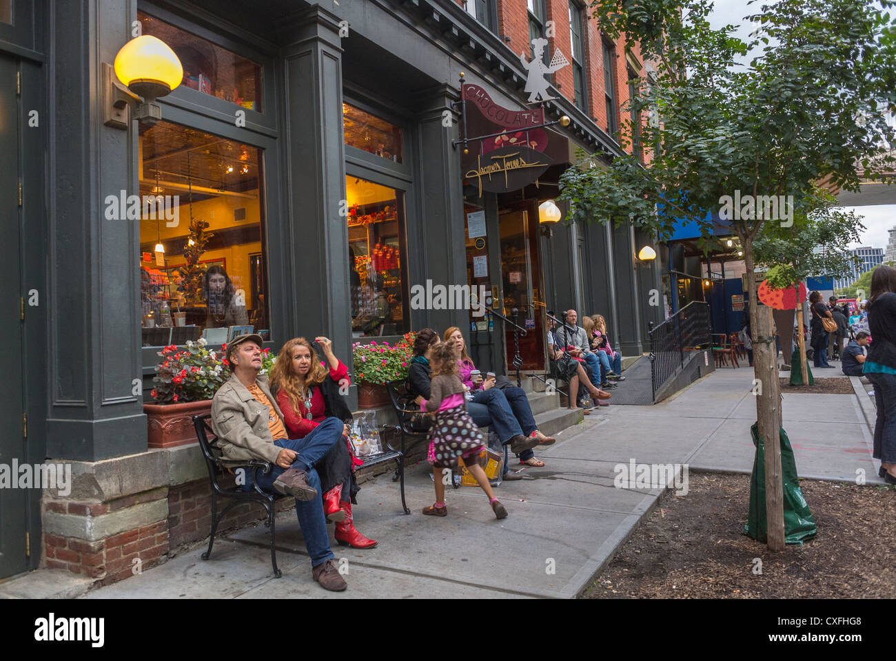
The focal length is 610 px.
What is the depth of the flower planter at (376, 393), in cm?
644.1
